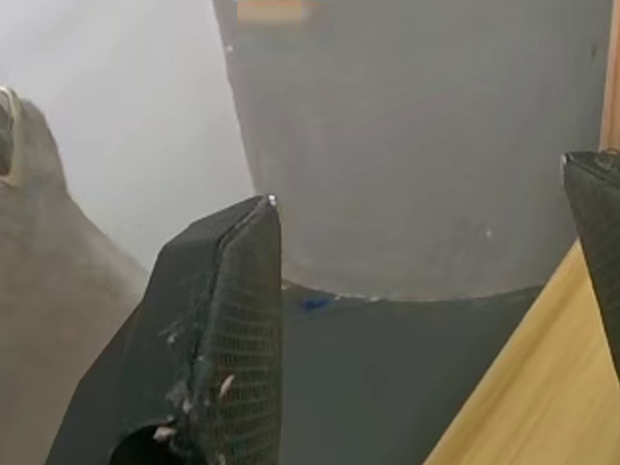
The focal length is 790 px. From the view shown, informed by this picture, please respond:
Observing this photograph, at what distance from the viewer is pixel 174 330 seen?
7.5cm

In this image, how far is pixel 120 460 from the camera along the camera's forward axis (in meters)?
0.067

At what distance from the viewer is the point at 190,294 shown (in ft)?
0.259

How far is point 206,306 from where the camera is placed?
77mm

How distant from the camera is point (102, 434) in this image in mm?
68

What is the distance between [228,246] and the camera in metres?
0.086

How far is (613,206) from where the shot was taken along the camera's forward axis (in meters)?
0.083
